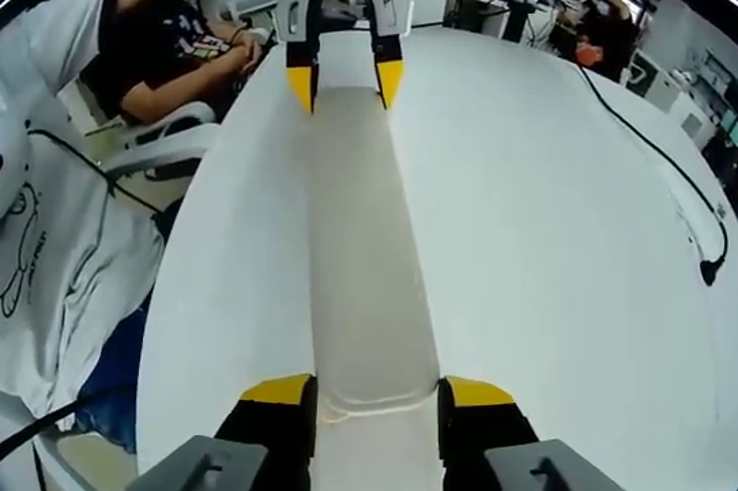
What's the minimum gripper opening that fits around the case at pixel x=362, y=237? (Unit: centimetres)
About 5.1 cm across.
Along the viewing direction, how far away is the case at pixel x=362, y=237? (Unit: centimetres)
The case at pixel x=362, y=237 sits about 13.8 cm away.
